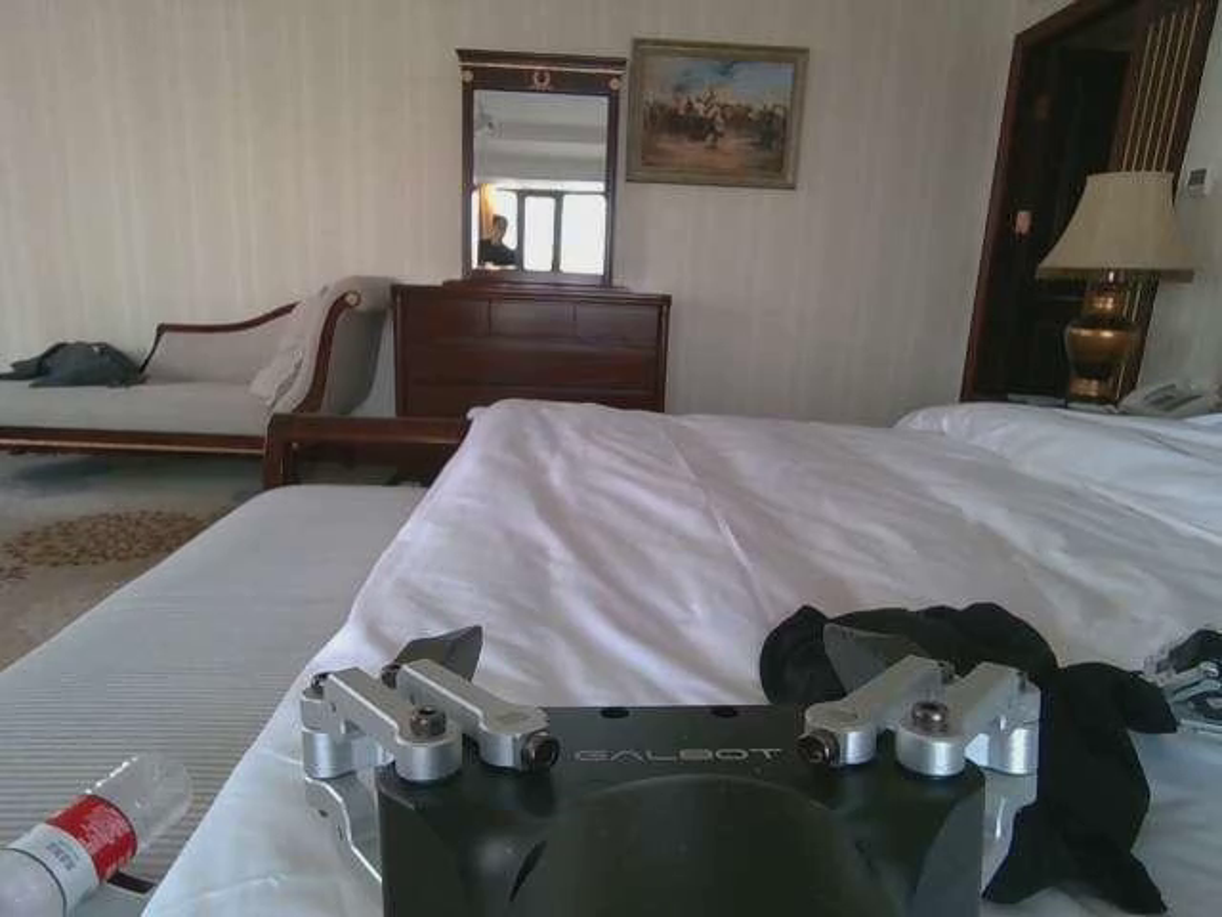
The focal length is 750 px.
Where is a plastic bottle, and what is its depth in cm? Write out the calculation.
Position in the image: (77, 841)
Edge pixels: (67, 806), (114, 873)
Apparent span = sqrt((114 - 67)^2 + (873 - 806)^2) = 82 px
Real span: about 6.1 cm
Depth = focal length * real span / apparent span = 750 * 6.1 / 82 = 55.8 cm
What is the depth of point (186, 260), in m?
3.49
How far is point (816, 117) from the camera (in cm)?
350.6
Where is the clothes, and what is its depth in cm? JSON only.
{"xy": [1079, 734], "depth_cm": 44.4}
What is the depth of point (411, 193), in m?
3.48
